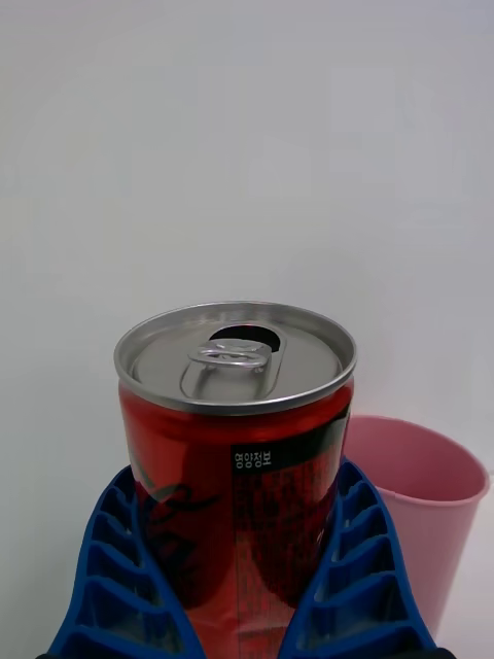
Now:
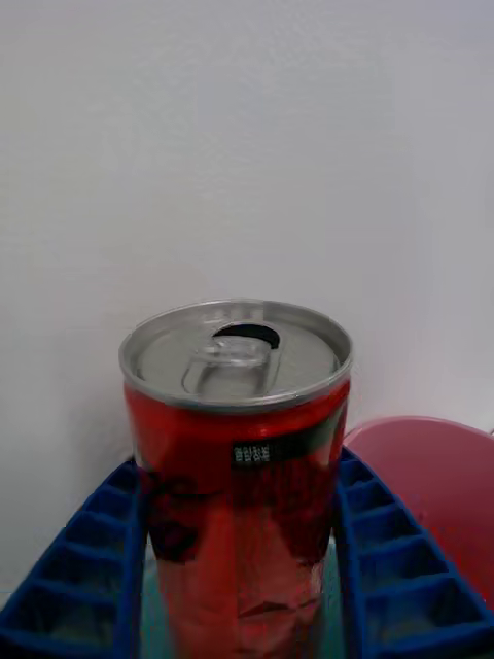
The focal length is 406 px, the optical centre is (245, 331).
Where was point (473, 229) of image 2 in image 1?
[426, 296]
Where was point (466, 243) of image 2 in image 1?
[421, 304]
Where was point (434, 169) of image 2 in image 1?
[395, 257]
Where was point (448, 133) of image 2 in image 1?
[402, 239]
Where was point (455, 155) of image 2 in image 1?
[408, 251]
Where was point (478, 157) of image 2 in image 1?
[423, 253]
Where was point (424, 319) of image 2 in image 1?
[394, 350]
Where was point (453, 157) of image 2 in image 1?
[406, 251]
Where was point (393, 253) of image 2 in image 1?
[370, 303]
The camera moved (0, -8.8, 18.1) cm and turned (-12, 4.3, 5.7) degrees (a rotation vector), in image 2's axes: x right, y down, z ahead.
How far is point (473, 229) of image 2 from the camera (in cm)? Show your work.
Match in image 1: (426, 296)
Lens distortion: small
Corrected for the turn = (426, 296) rotated by (12, -4.3, -5.7) degrees = (389, 193)
Disparity in x = 389 − 473 = -84 px
Pixels from centre = 389 − 245 = 144 px
Depth = (focal length × move right − pixels from centre × move ahead) / disparity = (406 × 0 − 144 × 18.1) / (-84) = (0 − 2606.4) / (-84) = -2606.4 / (-84) = 31.0 cm
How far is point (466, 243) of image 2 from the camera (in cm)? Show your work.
Match in image 1: (421, 304)
Lens distortion: small
Corrected for the turn = (421, 304) rotated by (12, -4.3, -5.7) degrees = (384, 202)
Disparity in x = 384 − 466 = -82 px
Pixels from centre = 384 − 245 = 139 px
Depth = (focal length × move right − pixels from centre × move ahead) / disparity = (406 × 0 − 139 × 18.1) / (-82) = (0 − 2515.9) / (-82) = -2515.9 / (-82) = 30.7 cm
